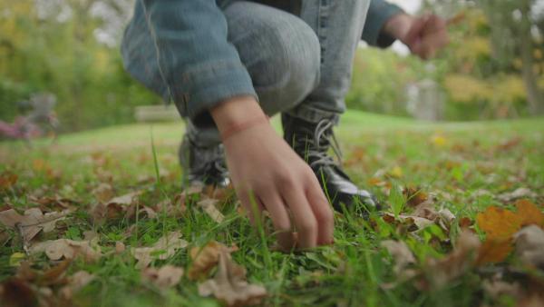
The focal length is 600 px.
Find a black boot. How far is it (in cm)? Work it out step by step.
Location: (324, 163)
Edges: (285, 113), (364, 212)
Apparent size = sqrt((364 - 285)**2 + (212 - 113)**2) = 127 px
Real size ~ 20.6 cm
Depth = focal length * real size / apparent size = 600 * 20.6 / 127 = 97.3 cm
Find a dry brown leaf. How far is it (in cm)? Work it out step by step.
Location: (68, 249)
Edges: (30, 247), (100, 251)
Apparent size = sqrt((100 - 30)**2 + (251 - 247)**2) = 70 px
Real size ~ 8.3 cm
Depth = focal length * real size / apparent size = 600 * 8.3 / 70 = 71.1 cm
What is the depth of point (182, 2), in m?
0.761
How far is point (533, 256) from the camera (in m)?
0.603
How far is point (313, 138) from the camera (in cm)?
102.3
